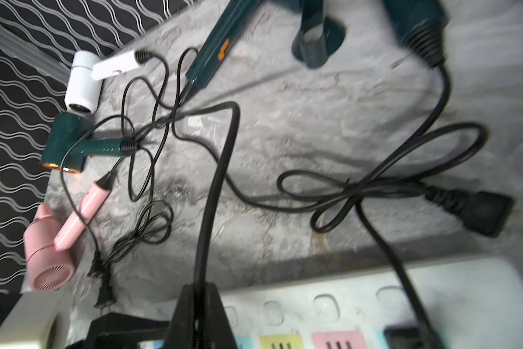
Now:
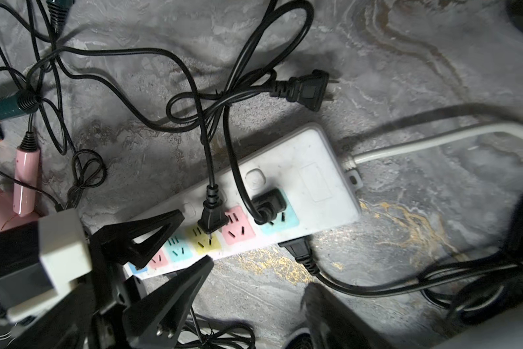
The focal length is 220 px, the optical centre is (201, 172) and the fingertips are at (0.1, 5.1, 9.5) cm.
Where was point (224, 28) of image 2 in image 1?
[355, 132]
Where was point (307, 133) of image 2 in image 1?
[490, 261]
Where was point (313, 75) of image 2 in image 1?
[488, 195]
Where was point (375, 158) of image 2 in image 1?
out of view
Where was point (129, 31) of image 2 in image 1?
[247, 116]
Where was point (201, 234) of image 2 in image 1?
out of view
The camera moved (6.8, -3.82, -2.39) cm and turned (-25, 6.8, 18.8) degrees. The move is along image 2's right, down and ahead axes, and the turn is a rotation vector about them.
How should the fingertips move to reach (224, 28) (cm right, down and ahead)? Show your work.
In image 1: (355, 132)
Lens distortion: small
Without the rotation = (355, 132) rotated by (25, -6.8, -18.8) degrees = (311, -31)
Shift in x = 311 - 224 = 87 px
Pixels from centre = 311 - 201 = 110 px
Depth = (focal length * move right - pixels from centre * move ahead) / shift = (220 * 6.8 - 110 * (-2.39)) / 87 = (1496 - (-262.9)) / 87 = 1758.9 / 87 = 20.2 cm
Right of the camera ≈ 2.2 cm
Down from the camera ≈ -12.3 cm
Offset = (right, down, depth) - fingertips = (2.2, -12.3, 20.2) - (0.1, 5.1, 9.5) = (2.1, -17.4, 10.7) cm
Between the fingers? no
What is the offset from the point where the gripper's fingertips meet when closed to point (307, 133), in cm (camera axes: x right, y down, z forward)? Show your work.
In image 1: (490, 261)
Lens distortion: small
Without the rotation = (490, 261) rotated by (25, -6.8, -18.8) degrees = (428, 77)
Shift in x = 428 - 307 = 121 px
Pixels from centre = 428 - 201 = 227 px
Depth = (focal length * move right - pixels from centre * move ahead) / shift = (220 * 6.8 - 227 * (-2.39)) / 121 = (1496 - (-542.53)) / 121 = 2038.53 / 121 = 16.8 cm
Right of the camera ≈ 8.2 cm
Down from the camera ≈ -2.8 cm
Offset = (right, down, depth) - fingertips = (8.2, -2.8, 16.8) - (0.1, 5.1, 9.5) = (8.1, -7.9, 7.3) cm
Between the fingers? no
